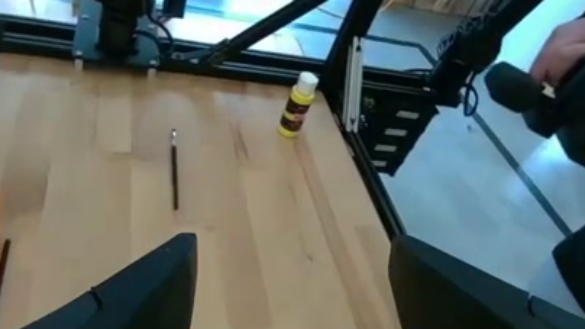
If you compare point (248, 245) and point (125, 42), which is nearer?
point (248, 245)

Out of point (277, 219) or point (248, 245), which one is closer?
point (248, 245)

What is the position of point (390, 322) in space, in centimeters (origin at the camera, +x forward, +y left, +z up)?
(53.2, -10.8, -17.7)

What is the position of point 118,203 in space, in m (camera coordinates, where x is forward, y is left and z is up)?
(0.518, 0.200, -0.045)

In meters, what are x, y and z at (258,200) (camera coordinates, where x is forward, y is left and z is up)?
(0.597, 0.045, -0.046)

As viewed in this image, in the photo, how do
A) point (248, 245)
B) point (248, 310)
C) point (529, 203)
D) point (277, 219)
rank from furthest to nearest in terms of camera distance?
point (529, 203) → point (277, 219) → point (248, 245) → point (248, 310)

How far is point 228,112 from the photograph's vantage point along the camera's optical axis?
707mm

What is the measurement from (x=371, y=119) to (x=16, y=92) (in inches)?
23.77

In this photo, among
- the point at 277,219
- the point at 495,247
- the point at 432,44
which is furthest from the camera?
the point at 432,44

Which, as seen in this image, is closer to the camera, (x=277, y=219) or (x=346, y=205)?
(x=277, y=219)

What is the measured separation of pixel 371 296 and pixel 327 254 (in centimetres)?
6.9

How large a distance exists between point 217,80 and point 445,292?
710 millimetres

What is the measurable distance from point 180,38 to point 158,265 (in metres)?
0.74

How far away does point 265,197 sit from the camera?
60.6cm

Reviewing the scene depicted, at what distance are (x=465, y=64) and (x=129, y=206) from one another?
0.66 metres

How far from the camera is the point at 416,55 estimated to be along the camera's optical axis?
3.18 m

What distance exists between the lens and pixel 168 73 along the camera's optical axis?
2.400 feet

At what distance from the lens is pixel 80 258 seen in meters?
0.45

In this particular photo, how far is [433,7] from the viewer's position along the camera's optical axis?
3.85 meters

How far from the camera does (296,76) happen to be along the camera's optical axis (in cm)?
81.4

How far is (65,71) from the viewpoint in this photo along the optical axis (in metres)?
0.65

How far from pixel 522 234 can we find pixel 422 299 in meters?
2.34

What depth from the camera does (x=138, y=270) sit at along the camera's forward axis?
0.08 meters
